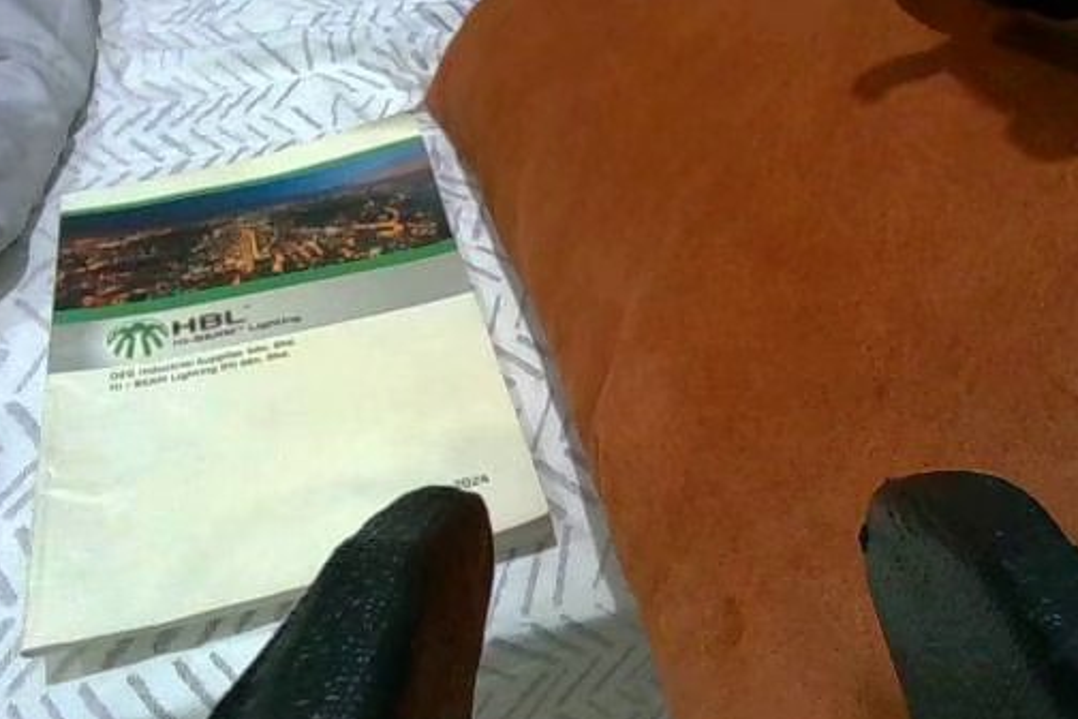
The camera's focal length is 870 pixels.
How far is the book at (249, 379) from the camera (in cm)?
38.6
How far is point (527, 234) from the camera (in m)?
0.386
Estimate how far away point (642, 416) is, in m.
0.284
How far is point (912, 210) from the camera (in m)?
0.248
